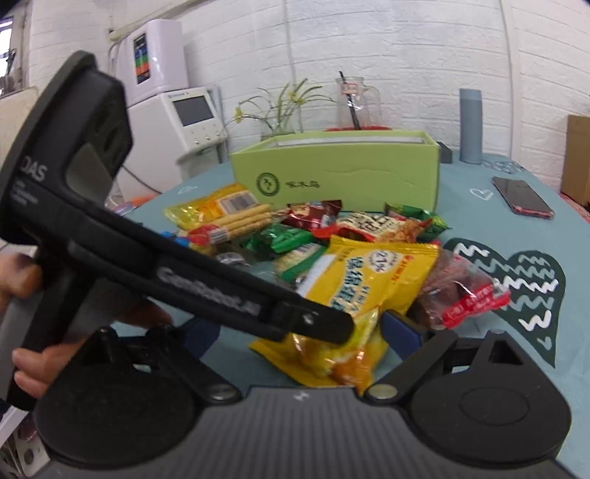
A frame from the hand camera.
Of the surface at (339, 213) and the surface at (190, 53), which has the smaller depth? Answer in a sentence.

Of the two, the surface at (339, 213) and the surface at (190, 53), the one nearest the camera is the surface at (339, 213).

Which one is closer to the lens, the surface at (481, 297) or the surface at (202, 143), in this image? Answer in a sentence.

The nearer to the camera, of the surface at (481, 297) and the surface at (202, 143), is the surface at (481, 297).

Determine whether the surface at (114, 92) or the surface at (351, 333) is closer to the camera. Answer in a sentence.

In this photo, of the surface at (114, 92) and the surface at (351, 333), the one closer to the camera is the surface at (114, 92).

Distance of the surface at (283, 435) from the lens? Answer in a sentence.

Relative to the camera, the surface at (283, 435) sits at a depth of 4.2 centimetres.

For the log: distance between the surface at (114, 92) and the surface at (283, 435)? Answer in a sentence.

In the real scene, the surface at (114, 92) and the surface at (283, 435) are separated by 13.8 centimetres, point to point.

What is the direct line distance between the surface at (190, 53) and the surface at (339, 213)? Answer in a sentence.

From the surface at (190, 53) to the surface at (339, 213) it is 94.8 centimetres.

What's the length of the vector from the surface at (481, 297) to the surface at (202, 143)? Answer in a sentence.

From the surface at (481, 297) to the surface at (202, 143) it is 86.3 centimetres.

